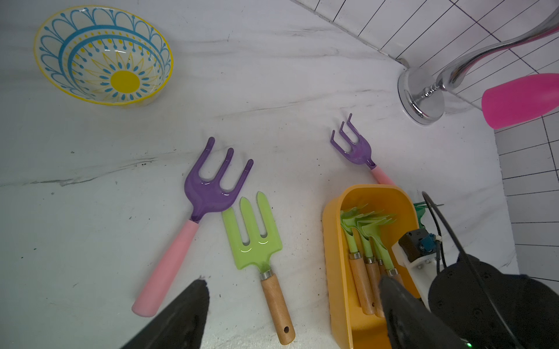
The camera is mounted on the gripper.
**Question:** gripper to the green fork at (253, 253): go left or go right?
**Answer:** left

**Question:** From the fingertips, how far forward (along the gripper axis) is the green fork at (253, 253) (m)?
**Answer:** 0.143 m

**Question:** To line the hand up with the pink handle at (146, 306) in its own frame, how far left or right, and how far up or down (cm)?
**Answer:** 15.5 cm left, 13.1 cm down

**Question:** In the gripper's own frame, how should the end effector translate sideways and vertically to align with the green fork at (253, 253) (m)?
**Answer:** 0.048 m left, 0.137 m down

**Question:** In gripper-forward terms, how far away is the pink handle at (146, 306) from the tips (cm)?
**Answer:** 6.9 cm

